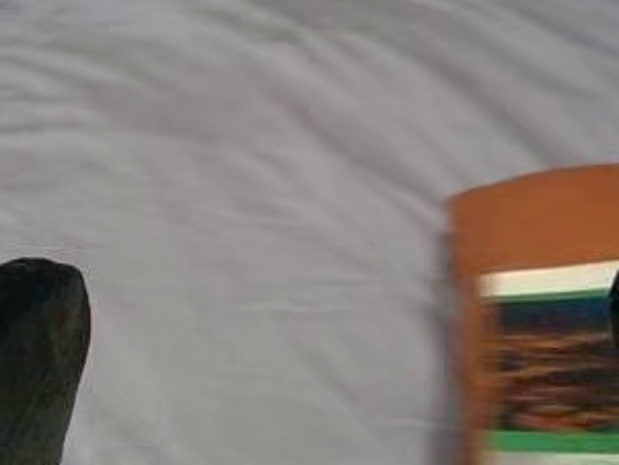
> From this vantage point, how far off is pixel [286, 7]?
A: 40 cm B: 89 cm C: 59 cm D: 26 cm
B
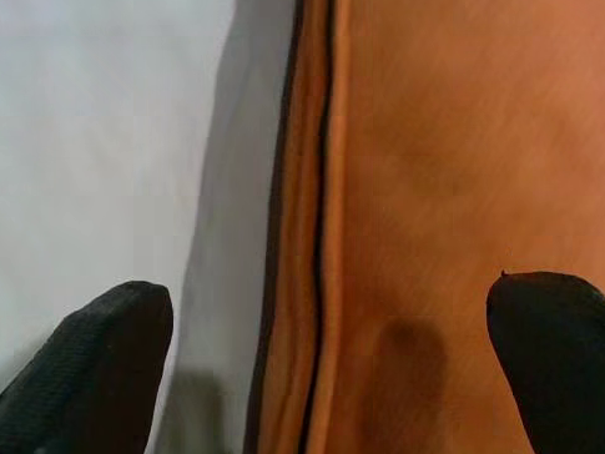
> From this vantage point, how far off is pixel [469, 275]?
A: 14 cm B: 23 cm
A
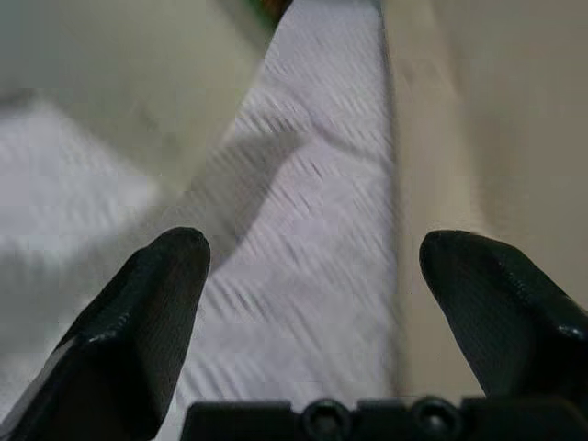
> From this vantage point, how far off is pixel [475, 184]?
A: 25 cm B: 47 cm C: 88 cm
A
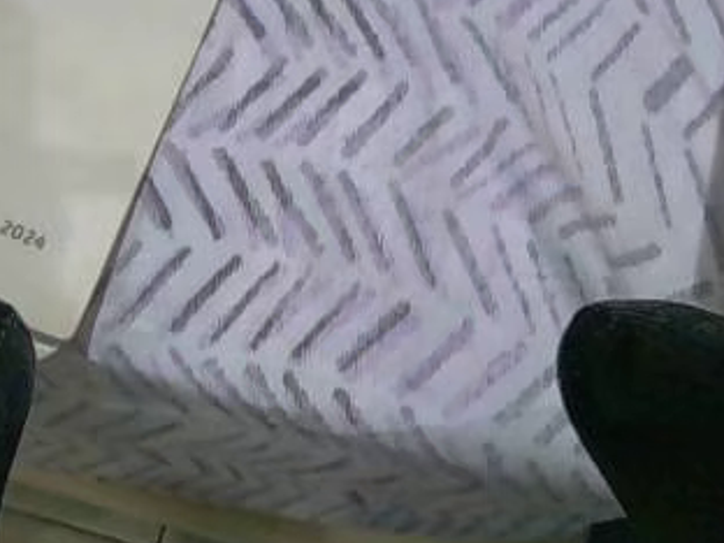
> From this vantage point, how far off is pixel [207, 242]?
A: 14 cm B: 64 cm C: 30 cm D: 6 cm
C
